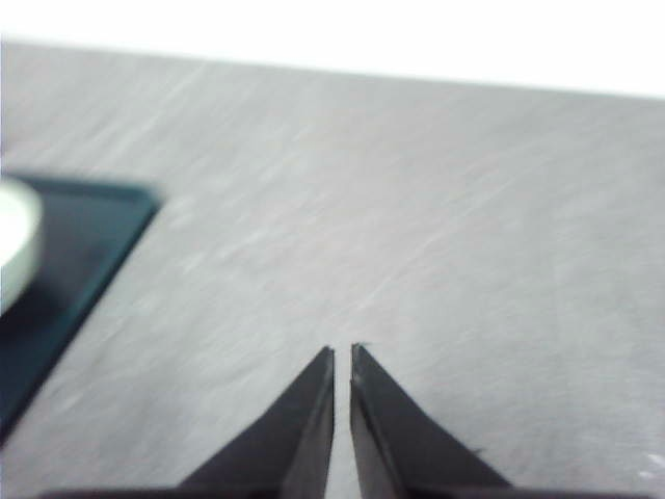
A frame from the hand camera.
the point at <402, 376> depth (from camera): 30 centimetres
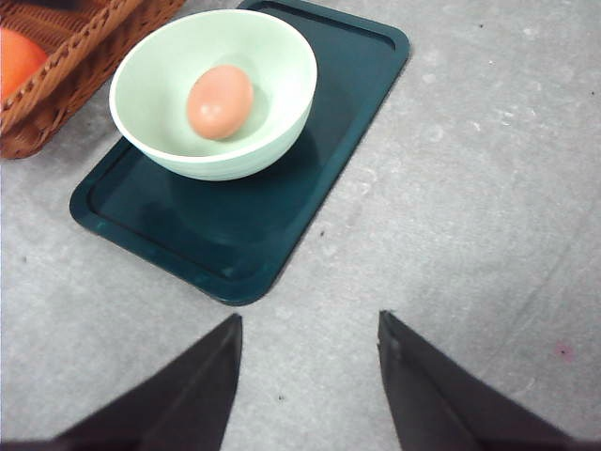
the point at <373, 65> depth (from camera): 35 centimetres
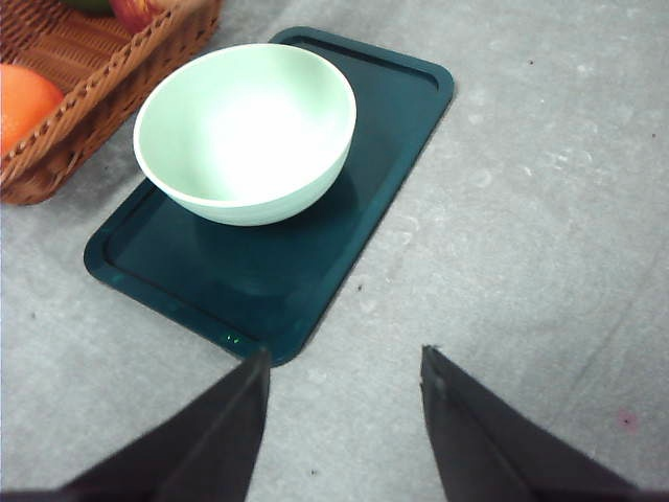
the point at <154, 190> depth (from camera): 34 centimetres
